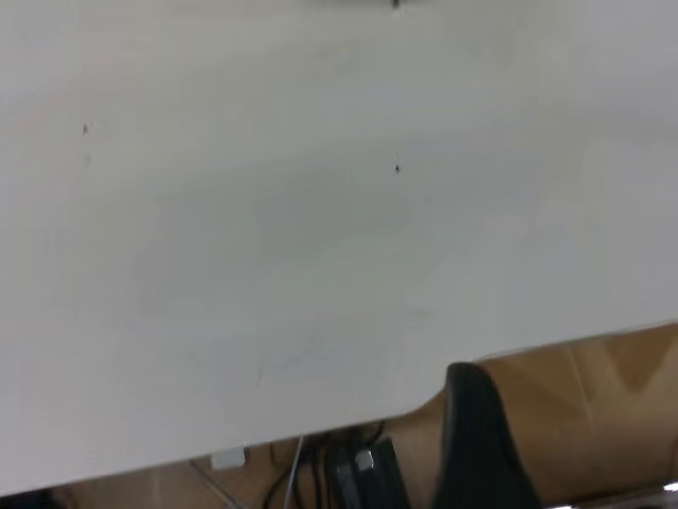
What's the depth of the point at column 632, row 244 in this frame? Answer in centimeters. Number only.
42.3
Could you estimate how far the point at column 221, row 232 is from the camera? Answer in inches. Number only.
16.9
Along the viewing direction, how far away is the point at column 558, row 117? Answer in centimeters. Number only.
44.5
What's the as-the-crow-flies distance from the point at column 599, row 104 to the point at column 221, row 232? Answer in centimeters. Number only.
27.0
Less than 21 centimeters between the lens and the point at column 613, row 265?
no
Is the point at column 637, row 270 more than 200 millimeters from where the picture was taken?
yes
